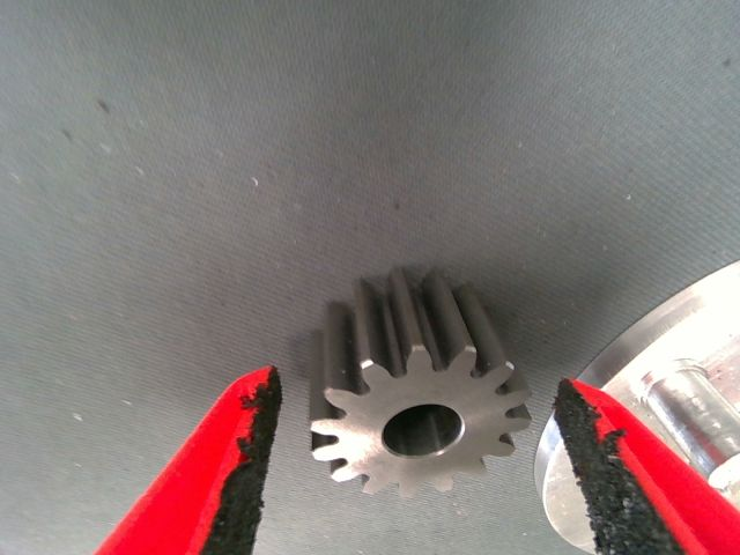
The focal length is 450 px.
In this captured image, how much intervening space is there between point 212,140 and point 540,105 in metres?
0.057

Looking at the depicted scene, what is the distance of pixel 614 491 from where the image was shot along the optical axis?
73 mm

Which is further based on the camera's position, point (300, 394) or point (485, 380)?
point (300, 394)

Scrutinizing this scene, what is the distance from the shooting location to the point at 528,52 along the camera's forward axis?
73 millimetres

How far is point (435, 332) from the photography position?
84mm

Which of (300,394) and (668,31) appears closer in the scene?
(668,31)

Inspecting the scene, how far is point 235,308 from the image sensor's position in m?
0.093

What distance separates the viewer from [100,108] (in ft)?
0.231

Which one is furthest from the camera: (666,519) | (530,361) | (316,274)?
(530,361)

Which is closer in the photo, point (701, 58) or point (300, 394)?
point (701, 58)

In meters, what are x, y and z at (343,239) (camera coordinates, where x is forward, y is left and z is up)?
(0.088, 0.007, 0.008)

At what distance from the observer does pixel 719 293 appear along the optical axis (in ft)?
0.329

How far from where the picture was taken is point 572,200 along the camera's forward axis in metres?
0.089

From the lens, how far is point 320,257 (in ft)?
0.293

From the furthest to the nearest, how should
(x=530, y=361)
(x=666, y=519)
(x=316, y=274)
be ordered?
(x=530, y=361)
(x=316, y=274)
(x=666, y=519)

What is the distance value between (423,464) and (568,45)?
0.080 meters

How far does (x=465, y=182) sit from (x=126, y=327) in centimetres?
7.5

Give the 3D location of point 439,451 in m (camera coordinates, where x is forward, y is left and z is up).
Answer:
(0.088, -0.012, -0.033)

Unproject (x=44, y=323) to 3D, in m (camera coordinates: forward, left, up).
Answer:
(0.090, 0.068, -0.008)

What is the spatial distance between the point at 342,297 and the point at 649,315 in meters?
0.074

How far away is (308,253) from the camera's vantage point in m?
0.089

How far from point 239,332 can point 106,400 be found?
1.49 inches
